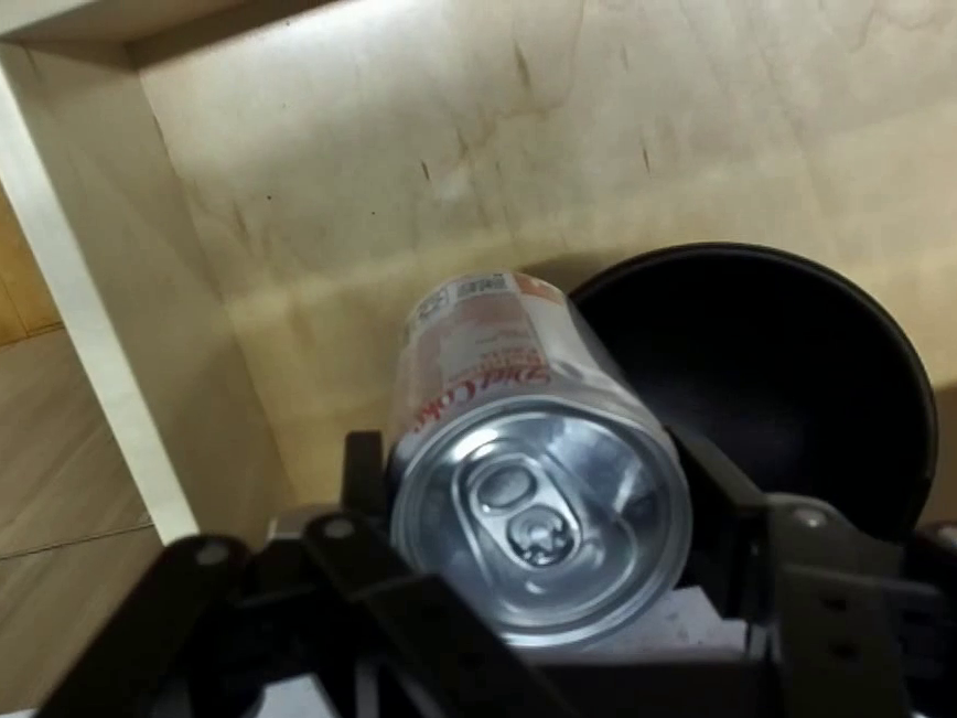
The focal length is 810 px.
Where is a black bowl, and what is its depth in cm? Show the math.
Pixel: (763, 354)
Opposite edges: (625, 262), (933, 472)
Span in pixels = sqrt((933 - 625)^2 + (472 - 262)^2) = 373 px
Actual span: about 10.4 cm
Distance = focal length * actual span / span in pixels = 810 * 10.4 / 373 = 22.6 cm
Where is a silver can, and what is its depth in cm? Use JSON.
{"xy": [542, 514], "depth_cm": 14.6}
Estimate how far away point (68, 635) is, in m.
0.318
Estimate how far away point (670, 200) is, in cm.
27.2
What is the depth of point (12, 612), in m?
0.350
